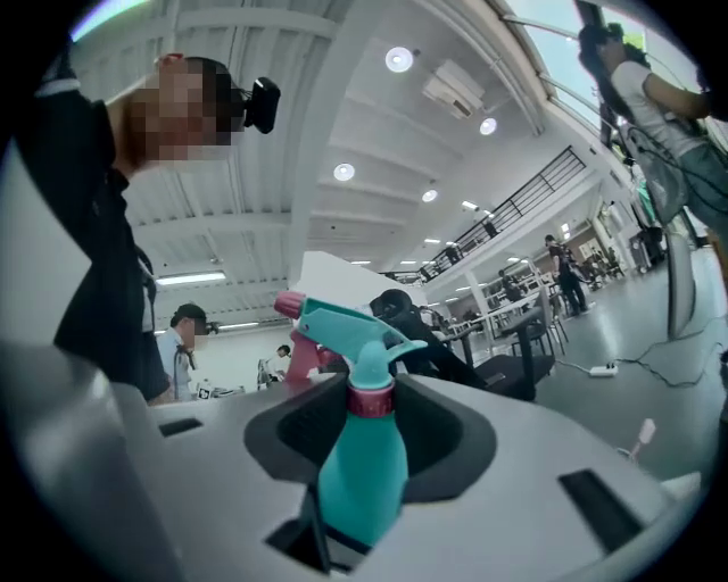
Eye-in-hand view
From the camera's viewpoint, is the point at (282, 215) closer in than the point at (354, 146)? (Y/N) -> Y.
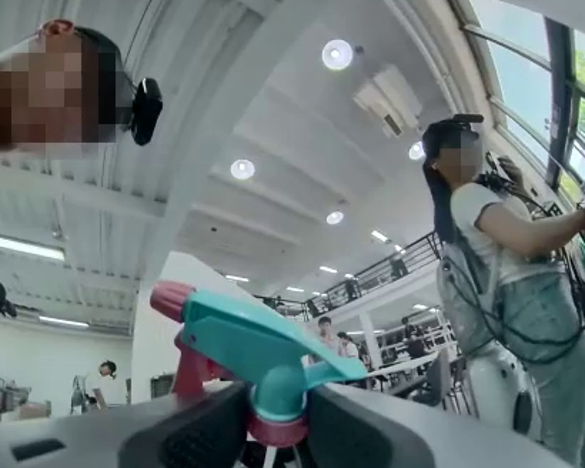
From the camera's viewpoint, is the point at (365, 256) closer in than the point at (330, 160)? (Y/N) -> N.
